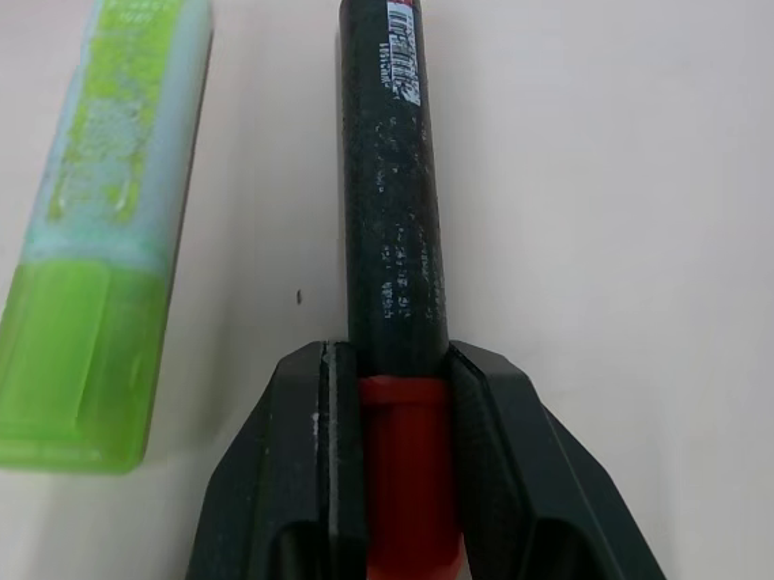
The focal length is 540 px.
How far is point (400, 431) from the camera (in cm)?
8.0
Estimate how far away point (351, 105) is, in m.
0.100
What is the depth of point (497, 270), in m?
0.113
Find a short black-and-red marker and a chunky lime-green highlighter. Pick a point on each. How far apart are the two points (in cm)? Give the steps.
Short black-and-red marker: at (392, 238), depth ≈ 9.0 cm
Chunky lime-green highlighter: at (112, 238), depth ≈ 9.4 cm
Difference across the image ≈ 4.9 cm
Depth difference = 9.4 − 9.0 = 0.4 cm
Straight-line distance = √(difference across the image² + depth difference²) = √(4.9² + 0.4²) = 4.9 cm
